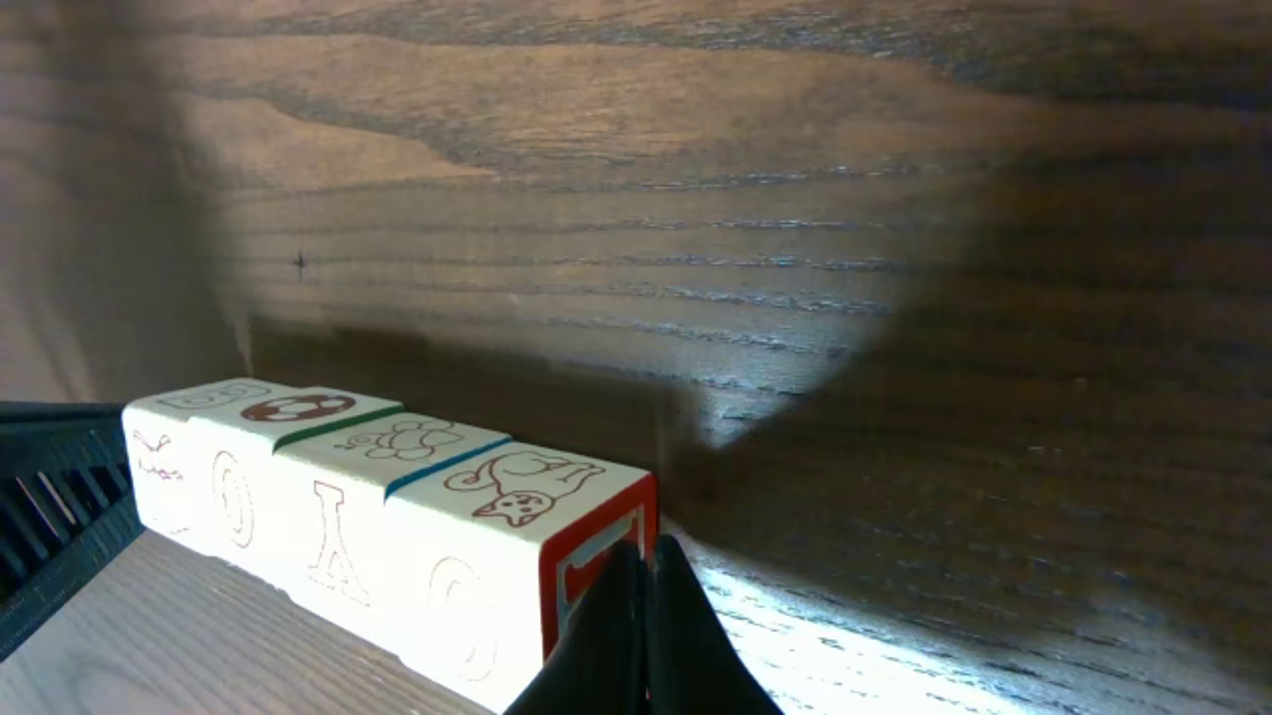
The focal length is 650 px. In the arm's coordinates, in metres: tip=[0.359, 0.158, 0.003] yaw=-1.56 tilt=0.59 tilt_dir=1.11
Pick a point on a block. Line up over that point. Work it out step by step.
Block: pixel (505, 525)
Where the gripper would land: (671, 554)
Offset right in the picture: about -0.012 m
Offset up in the picture: about 0.013 m
Picture right, in the arm's axes = (cos(yaw), sin(yaw)) = (cos(-1.56), sin(-1.56)) = (0.011, -1.000)
Picture up, in the arm's axes = (-sin(yaw), cos(yaw)) = (1.000, 0.011)
Move = offset right * picture right + offset up * picture up = -0.012 * (0.011, -1.000) + 0.013 * (1.000, 0.011) = (0.013, 0.012) m
New position = tip + move = (0.359, 0.158) + (0.013, 0.012) = (0.372, 0.170) m
Distance to move = sqrt(0.013^2 + 0.012^2) = 0.018 m
Lined up before the move (within 0.02 m)? 0.018 < 0.02, so yes
